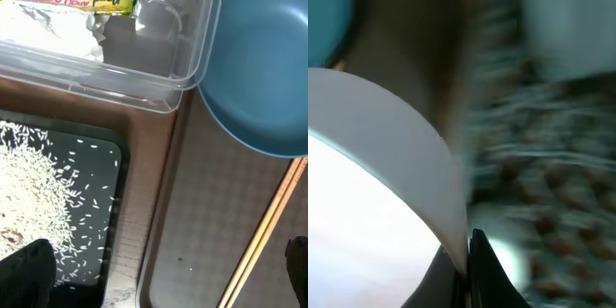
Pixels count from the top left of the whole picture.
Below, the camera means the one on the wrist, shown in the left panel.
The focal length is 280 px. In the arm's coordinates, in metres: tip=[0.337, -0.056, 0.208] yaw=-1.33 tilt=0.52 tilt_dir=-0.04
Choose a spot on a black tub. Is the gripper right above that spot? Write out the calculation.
Black tub: at (98, 140)
Where the gripper would land: (137, 193)
Error right in the picture ≈ -0.043 m
Error up in the picture ≈ 0.058 m
Picture right, in the arm's axes = (cos(yaw), sin(yaw)) = (cos(-1.33), sin(-1.33)) = (0.238, -0.971)
Picture up, in the arm's axes = (-sin(yaw), cos(yaw)) = (0.971, 0.238)
Move = error right × picture right + error up × picture up = -0.043 × (0.238, -0.971) + 0.058 × (0.971, 0.238) = (0.046, 0.056) m
Goal = tip + move = (0.337, -0.056) + (0.046, 0.056) = (0.383, 0.000) m
Distance to move = √(0.046² + 0.056²) = 0.072 m
Lined up (within 0.02 m)? 0.072 ≥ 0.02, so no
